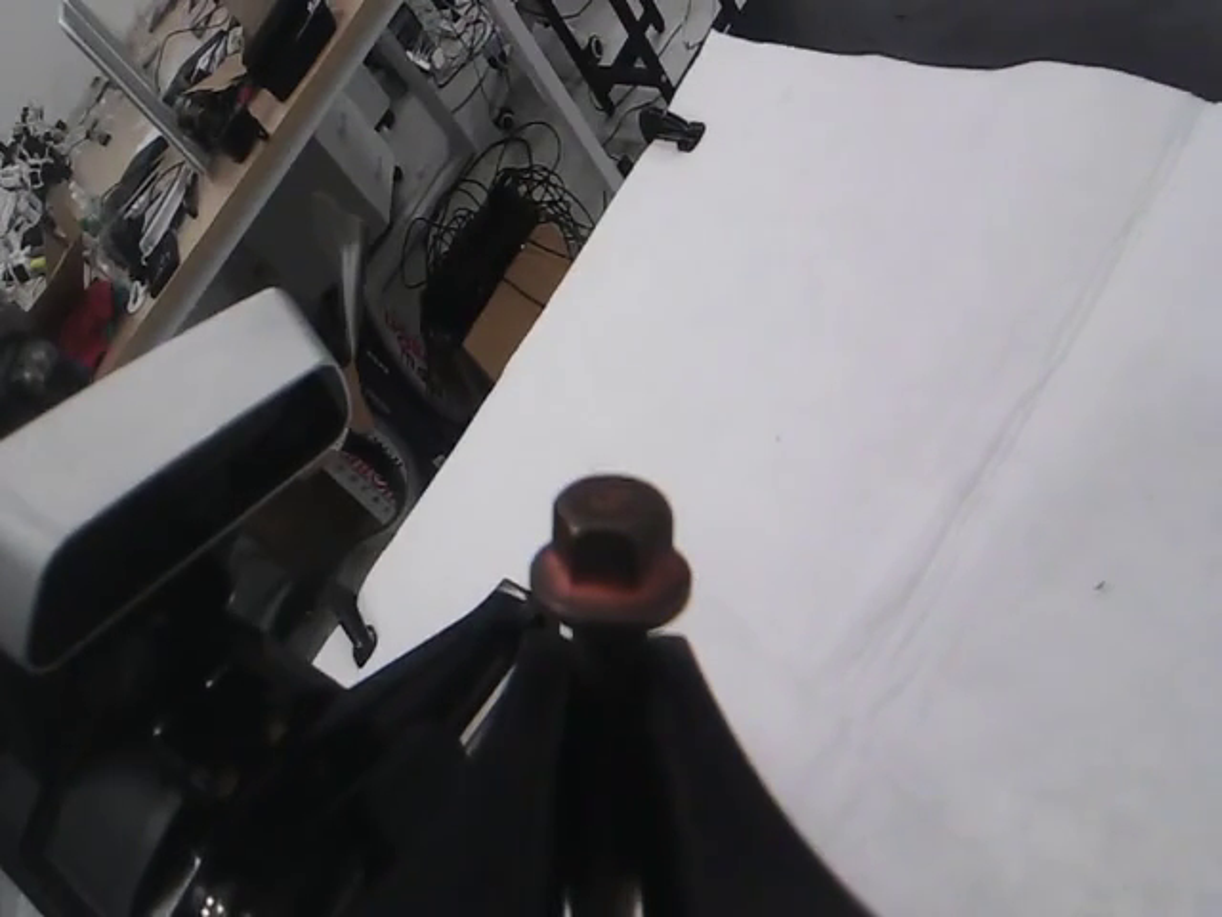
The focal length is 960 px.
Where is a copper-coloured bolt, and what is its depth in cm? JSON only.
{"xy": [613, 568], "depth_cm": 9.3}
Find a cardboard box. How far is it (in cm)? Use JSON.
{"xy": [537, 272], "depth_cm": 177.2}
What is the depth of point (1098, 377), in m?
0.414
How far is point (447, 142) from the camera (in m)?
2.510
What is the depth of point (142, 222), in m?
1.372
